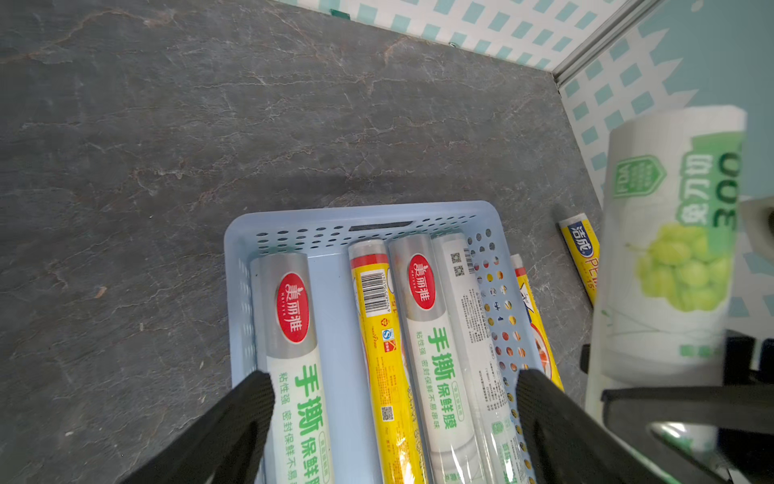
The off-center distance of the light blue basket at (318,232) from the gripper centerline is 6.0 cm left.
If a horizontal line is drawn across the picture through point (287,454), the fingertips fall above it.
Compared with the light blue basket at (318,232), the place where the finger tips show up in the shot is lower.
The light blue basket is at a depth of 23.0 cm.
